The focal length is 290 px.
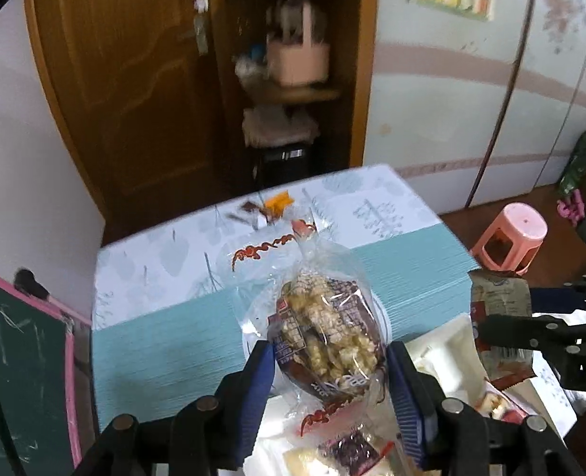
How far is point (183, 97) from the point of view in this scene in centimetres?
124.8

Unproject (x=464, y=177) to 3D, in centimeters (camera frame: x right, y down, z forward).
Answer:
(86.0, -33.3, 129.6)

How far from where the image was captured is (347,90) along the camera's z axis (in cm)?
86.2

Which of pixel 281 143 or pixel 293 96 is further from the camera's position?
pixel 281 143

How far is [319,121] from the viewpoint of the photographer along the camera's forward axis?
3.777 ft

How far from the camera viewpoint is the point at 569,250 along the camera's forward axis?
1245 millimetres

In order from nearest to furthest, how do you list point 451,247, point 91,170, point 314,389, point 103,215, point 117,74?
point 314,389
point 451,247
point 117,74
point 91,170
point 103,215

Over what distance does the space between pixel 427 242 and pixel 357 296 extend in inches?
16.05

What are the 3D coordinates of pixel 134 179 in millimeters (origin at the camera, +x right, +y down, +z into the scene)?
(-882, -347, 1452)

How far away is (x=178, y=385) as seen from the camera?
339mm

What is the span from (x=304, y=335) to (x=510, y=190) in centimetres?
198.5

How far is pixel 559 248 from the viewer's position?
125.8 centimetres

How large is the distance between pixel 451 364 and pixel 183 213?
5.563 feet

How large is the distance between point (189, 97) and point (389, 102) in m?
0.930

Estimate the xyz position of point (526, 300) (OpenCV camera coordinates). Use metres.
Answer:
(0.141, 0.034, 0.134)

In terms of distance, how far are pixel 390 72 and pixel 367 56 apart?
12.0cm

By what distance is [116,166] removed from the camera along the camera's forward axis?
4.447ft

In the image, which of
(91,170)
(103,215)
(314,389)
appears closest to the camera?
(314,389)

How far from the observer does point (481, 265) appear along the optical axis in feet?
3.968

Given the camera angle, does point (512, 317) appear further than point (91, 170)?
No

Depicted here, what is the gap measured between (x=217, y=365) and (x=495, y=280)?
1.122 ft

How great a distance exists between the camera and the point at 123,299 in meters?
0.440
